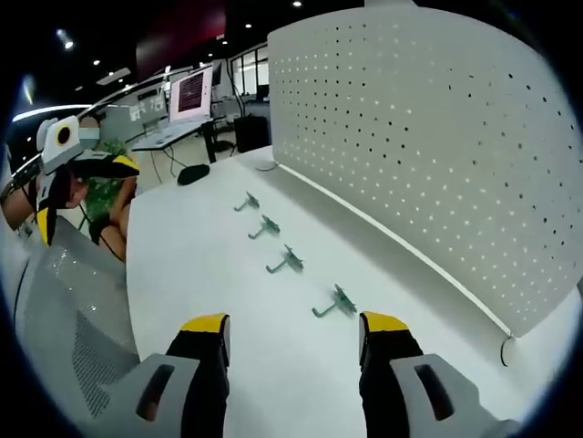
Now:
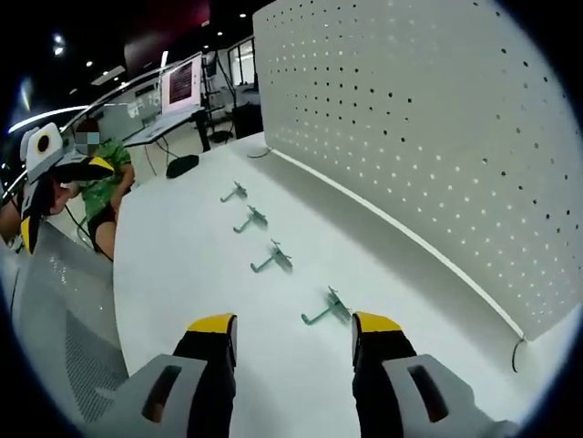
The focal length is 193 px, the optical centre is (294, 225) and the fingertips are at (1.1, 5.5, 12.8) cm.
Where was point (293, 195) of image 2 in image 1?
[303, 208]
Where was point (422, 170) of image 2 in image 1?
[414, 188]
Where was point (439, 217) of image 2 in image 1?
[429, 228]
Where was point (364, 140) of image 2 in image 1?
[366, 161]
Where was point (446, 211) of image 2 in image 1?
[435, 223]
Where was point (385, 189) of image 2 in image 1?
[383, 204]
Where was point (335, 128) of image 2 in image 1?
[340, 148]
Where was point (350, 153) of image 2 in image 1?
[353, 172]
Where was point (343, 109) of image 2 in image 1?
[348, 131]
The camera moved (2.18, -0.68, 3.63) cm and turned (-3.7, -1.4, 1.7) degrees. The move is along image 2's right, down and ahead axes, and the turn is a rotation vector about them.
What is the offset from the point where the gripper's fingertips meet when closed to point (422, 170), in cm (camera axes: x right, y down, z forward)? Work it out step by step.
Same point in image 1: (414, 188)
Lens distortion: too large to triangulate
Estimated depth ≈ 18.6 cm
Right of the camera ≈ 15.2 cm
Down from the camera ≈ -6.6 cm
Offset = (right, down, depth) - fingertips = (15.2, -6.6, 18.6) - (1.1, 5.5, 12.8) = (14.1, -12.1, 5.8) cm
Between the fingers? no
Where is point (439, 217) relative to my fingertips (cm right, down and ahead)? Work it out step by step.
Same point in image 1: (429, 228)
Lens distortion: too large to triangulate
Estimated depth ≈ 19.3 cm
Right of the camera ≈ 18.3 cm
Down from the camera ≈ -1.1 cm
Offset = (right, down, depth) - fingertips = (18.3, -1.1, 19.3) - (1.1, 5.5, 12.8) = (17.2, -6.6, 6.5) cm
Between the fingers? no
